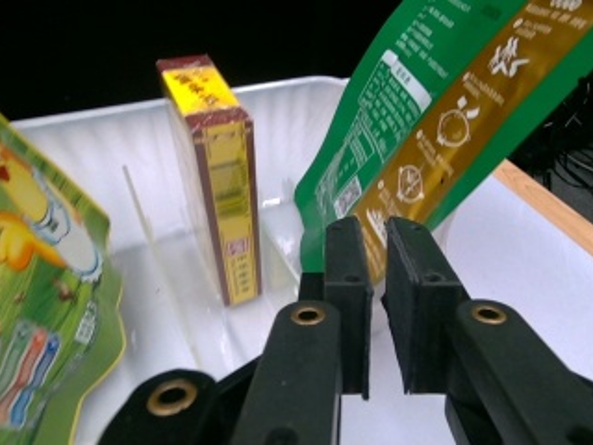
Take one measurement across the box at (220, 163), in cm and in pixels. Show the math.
True span ≈ 13.1 cm
Edges: (195, 55), (251, 298)
Span in pixels = √((251 - 195)² + (298 - 55)²) = 249 px
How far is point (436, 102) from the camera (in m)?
0.156
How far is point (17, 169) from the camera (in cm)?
16.4
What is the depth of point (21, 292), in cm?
14.8
